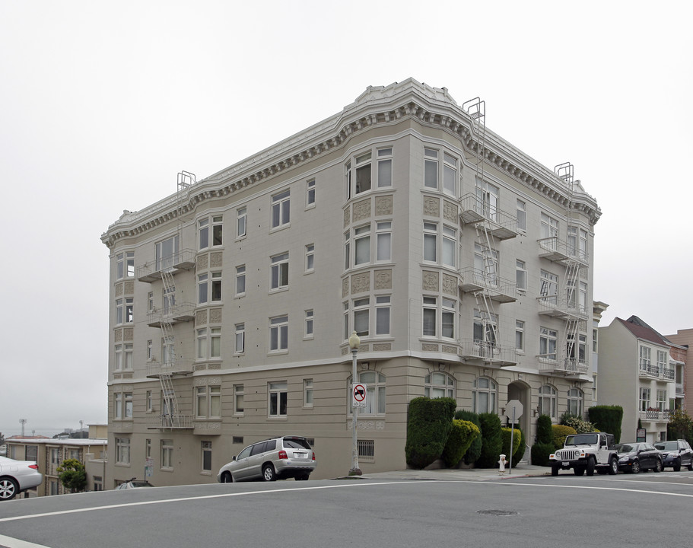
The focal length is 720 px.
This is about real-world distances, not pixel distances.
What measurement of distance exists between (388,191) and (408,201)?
47.7 inches

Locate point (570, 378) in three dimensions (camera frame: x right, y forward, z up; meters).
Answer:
(13.37, 42.91, -6.23)

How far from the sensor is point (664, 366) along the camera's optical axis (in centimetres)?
6562

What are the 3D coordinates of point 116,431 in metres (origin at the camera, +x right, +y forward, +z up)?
(-16.22, 50.84, -11.09)

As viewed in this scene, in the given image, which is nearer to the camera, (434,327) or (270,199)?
(434,327)

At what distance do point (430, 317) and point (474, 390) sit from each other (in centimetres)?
508

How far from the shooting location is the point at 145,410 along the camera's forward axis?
159ft

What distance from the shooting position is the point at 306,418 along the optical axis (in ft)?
116

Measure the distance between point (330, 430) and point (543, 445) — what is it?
12040 mm

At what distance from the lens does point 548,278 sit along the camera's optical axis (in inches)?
1674

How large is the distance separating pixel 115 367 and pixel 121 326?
3161mm

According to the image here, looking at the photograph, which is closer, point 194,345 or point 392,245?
point 392,245

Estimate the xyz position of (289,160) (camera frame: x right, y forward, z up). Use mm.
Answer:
(-3041, 38375, 6021)

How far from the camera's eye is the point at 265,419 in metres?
37.8

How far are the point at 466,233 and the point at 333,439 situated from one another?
461 inches

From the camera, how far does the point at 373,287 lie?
31859mm

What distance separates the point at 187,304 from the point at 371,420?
672 inches

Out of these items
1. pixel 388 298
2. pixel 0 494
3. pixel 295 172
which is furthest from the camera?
pixel 295 172

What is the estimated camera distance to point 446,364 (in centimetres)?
3234

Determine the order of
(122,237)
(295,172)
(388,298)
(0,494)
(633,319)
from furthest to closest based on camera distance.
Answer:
(633,319), (122,237), (295,172), (388,298), (0,494)

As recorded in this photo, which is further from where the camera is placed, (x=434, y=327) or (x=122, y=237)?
(x=122, y=237)

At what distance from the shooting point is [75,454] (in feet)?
224

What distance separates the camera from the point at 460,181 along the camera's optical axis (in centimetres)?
3425
